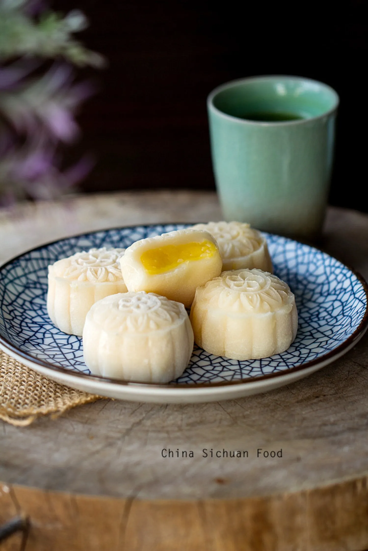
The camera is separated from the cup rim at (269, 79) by 0.54 m.
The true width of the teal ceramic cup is 0.07 m.
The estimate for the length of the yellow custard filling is 0.03 m.
